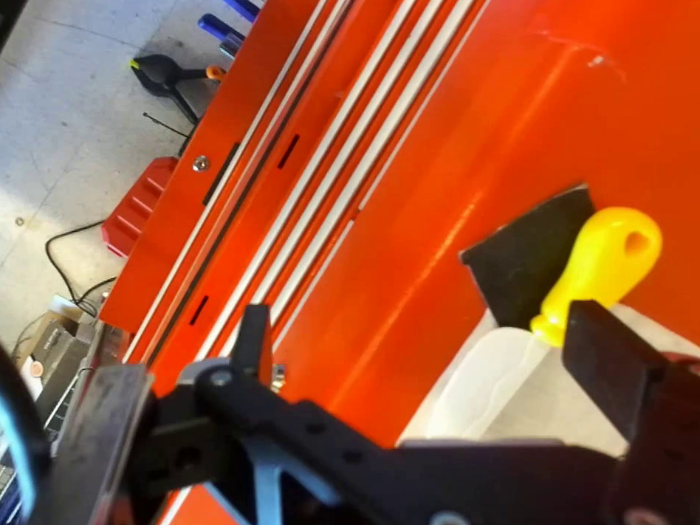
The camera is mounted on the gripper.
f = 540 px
The spot at pixel (34, 297) closer than the pale sheet at (552, 405)? Yes or no?
no

Report the depth value at the spot at pixel (667, 271). I need it in centimeters.
22

So how far is the spot at pixel (309, 170) from the pale sheet at (552, 405)? I need it in centimeters.
26

What's the range from the camera to the spot at pixel (551, 73)? I need it in centimeters.
19

Depth of the spot at pixel (68, 42) from the viewer? I need it in centimeters.
104

How far is the spot at pixel (34, 297) from the spot at pixel (582, 58)? I need it in centimeters.
129

How far from the spot at pixel (551, 73) is the spot at pixel (667, 271)? I need it in centimeters.
9

Estimate the camera's range to the spot at pixel (582, 58). I need it in centimeters.
19

